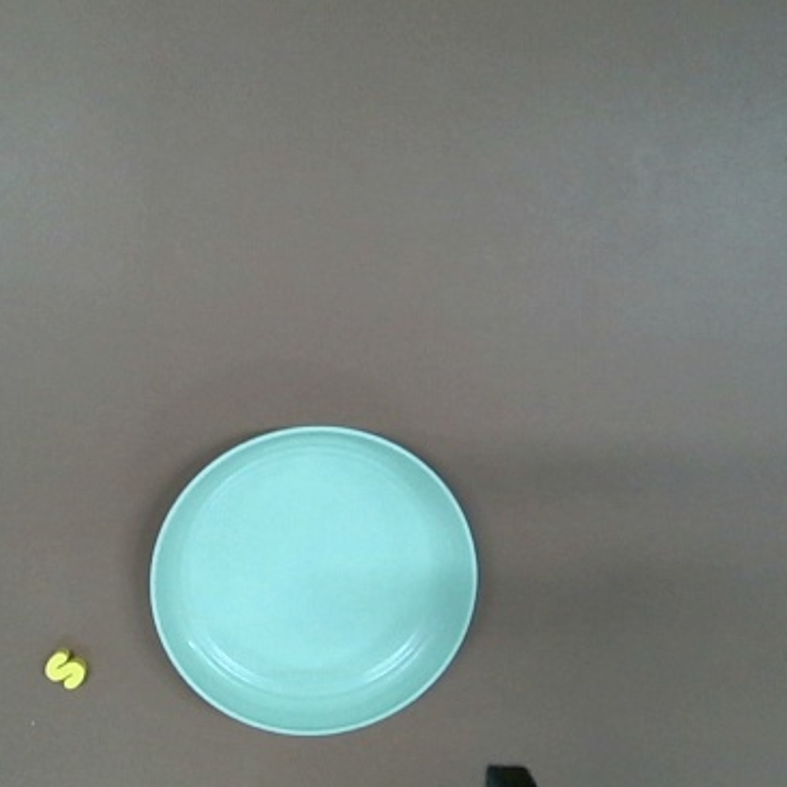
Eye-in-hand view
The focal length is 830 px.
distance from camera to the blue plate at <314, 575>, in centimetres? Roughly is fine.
53 centimetres

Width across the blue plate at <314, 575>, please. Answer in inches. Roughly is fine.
8 inches

